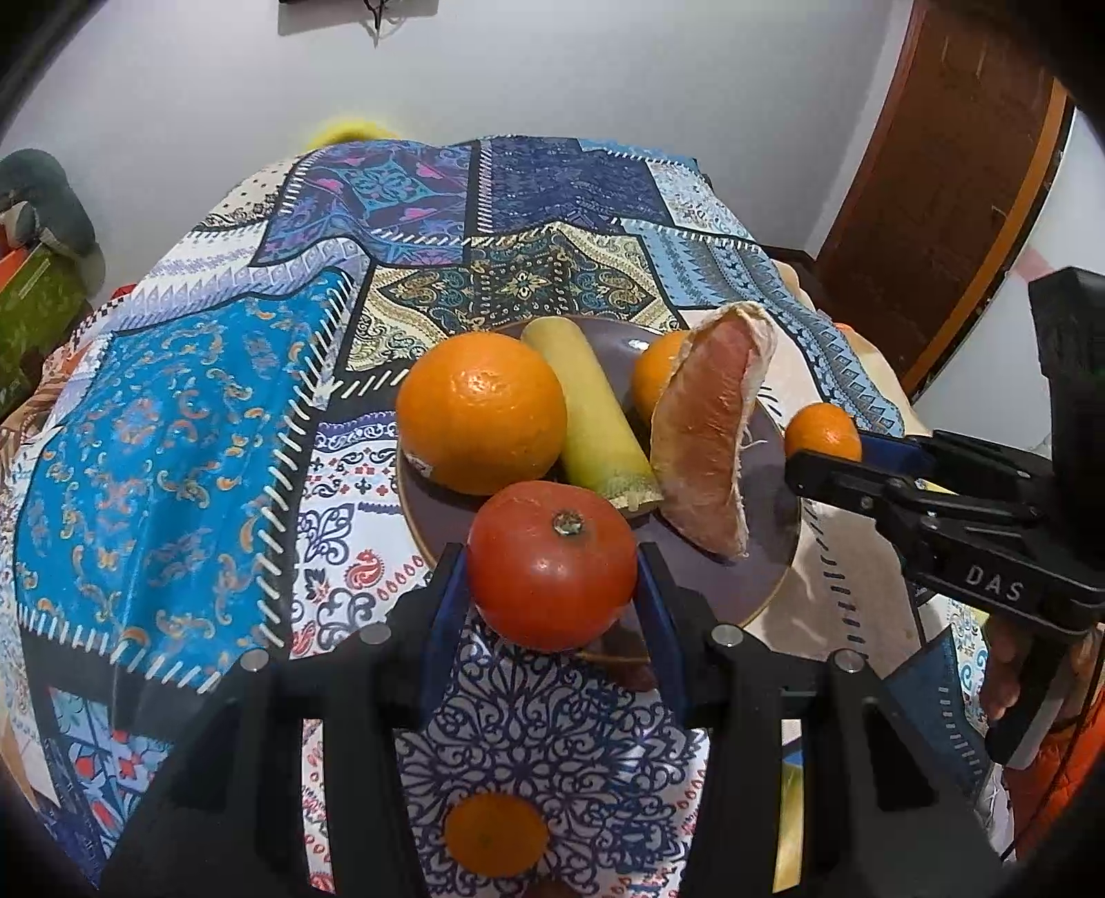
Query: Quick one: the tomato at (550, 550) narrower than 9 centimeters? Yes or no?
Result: Yes
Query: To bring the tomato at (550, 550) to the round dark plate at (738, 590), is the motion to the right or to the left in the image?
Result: Right
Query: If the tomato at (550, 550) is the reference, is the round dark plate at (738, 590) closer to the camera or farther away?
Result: Farther
